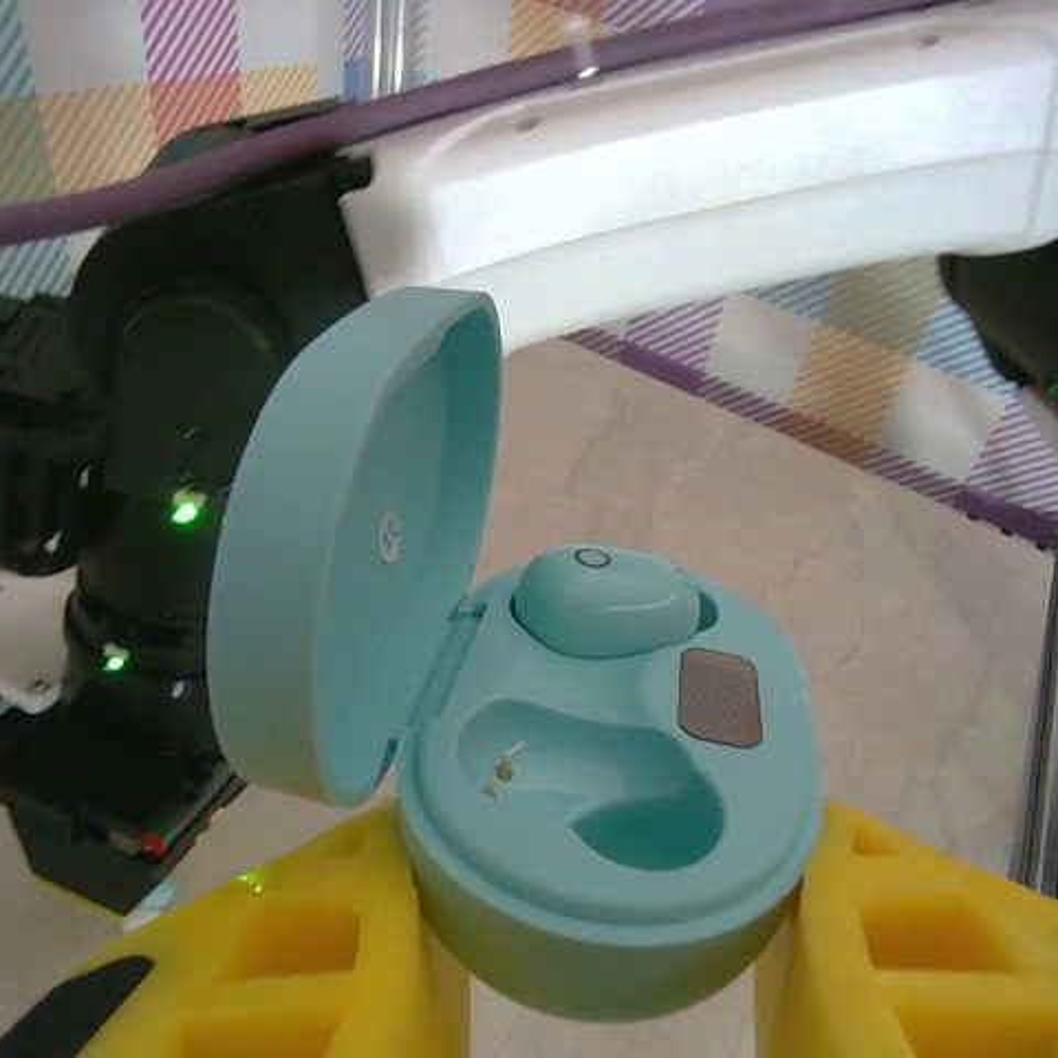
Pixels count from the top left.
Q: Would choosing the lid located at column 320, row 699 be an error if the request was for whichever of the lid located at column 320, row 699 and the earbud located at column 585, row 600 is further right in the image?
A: yes
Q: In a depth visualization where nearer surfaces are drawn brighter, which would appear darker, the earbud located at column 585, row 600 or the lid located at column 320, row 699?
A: the earbud
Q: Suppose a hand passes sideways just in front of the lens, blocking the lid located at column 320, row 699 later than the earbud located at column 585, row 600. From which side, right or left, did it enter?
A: right
